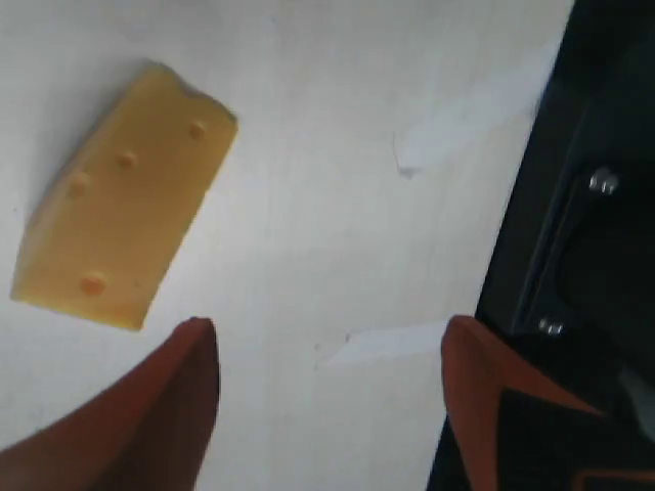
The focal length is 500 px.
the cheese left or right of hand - left
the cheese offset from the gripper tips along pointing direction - 0.023 m
